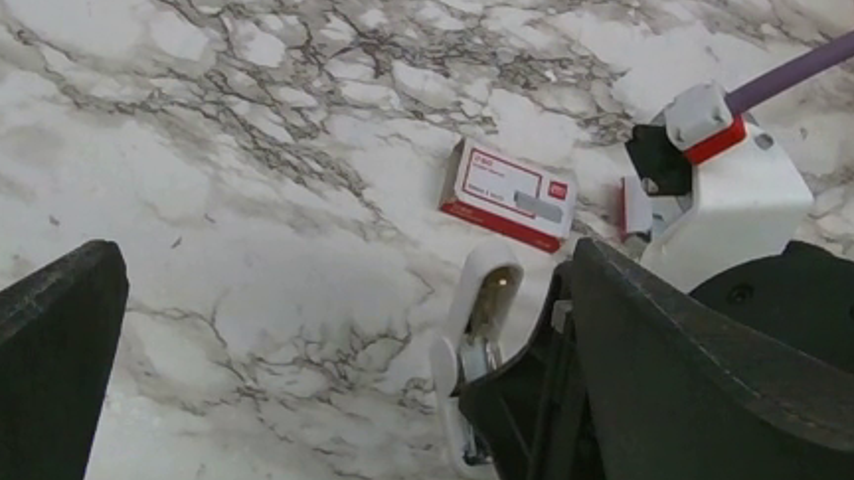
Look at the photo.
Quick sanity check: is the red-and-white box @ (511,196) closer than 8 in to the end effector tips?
No.
